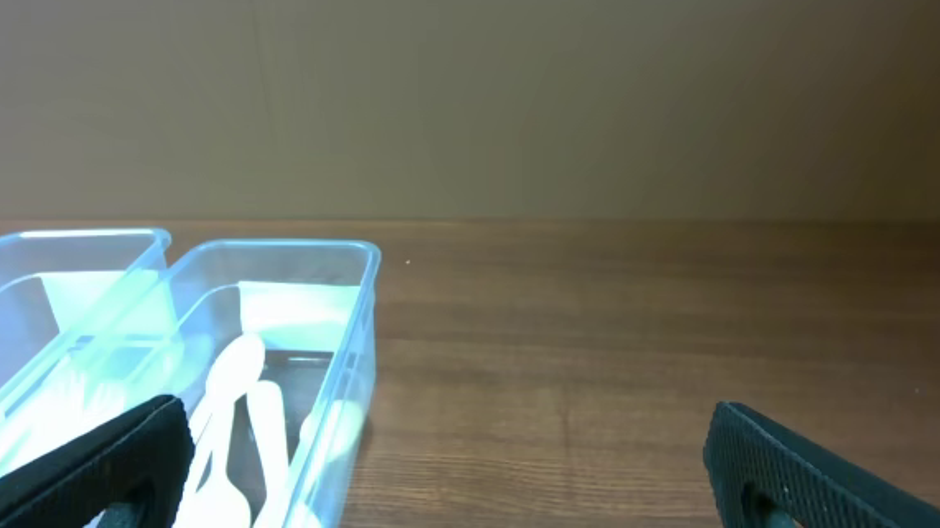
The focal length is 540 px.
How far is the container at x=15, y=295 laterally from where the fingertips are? left by 0.318 m
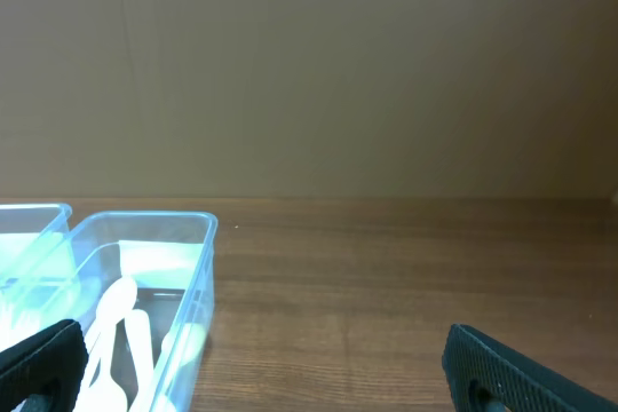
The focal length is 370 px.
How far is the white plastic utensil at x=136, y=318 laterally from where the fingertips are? left by 0.121 m
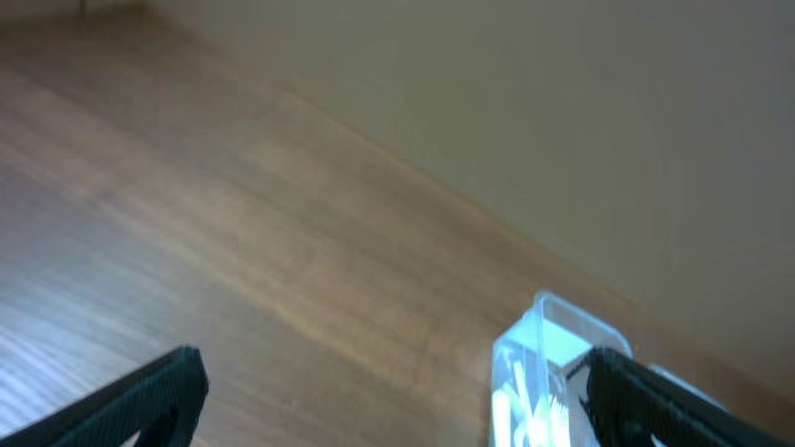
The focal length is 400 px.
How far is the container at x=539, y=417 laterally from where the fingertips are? right by 0.126 m
